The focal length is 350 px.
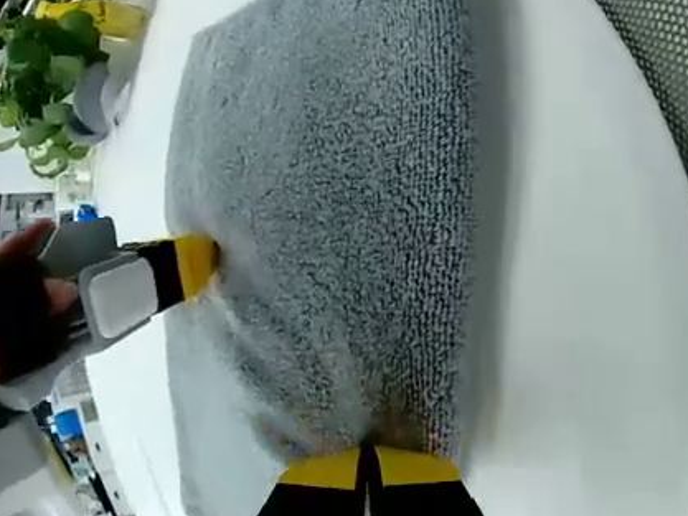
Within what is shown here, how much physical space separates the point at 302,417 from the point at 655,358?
0.130 m

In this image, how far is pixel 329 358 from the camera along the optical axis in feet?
0.411

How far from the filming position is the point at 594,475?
7.0cm

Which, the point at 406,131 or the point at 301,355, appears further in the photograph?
the point at 301,355

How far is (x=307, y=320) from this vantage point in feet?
0.431

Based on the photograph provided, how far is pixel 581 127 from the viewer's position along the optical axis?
0.077 meters

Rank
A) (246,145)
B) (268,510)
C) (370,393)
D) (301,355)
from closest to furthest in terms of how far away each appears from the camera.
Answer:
(268,510) < (370,393) < (301,355) < (246,145)

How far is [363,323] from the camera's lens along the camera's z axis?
4.55 inches

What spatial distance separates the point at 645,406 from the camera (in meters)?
0.063

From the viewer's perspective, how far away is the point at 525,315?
89 millimetres

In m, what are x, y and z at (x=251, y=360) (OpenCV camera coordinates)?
(-0.044, 0.047, 0.155)

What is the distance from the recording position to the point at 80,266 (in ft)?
0.302

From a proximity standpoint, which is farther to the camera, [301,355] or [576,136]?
[301,355]

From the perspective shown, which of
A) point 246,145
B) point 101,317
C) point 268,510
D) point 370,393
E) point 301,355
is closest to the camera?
point 268,510

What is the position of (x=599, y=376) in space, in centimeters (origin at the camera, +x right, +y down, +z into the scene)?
(7.0, 3.2, 7.3)

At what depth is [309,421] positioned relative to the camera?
130 mm

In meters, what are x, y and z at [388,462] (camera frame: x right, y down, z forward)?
(0.012, 0.058, 0.087)

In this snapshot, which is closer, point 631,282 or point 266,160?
point 631,282

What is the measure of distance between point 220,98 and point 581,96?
0.583 ft

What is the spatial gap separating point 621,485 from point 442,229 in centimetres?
10.1

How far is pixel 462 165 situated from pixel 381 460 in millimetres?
90

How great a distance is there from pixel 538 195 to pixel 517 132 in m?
0.020

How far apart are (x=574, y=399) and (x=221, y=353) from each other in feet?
0.531
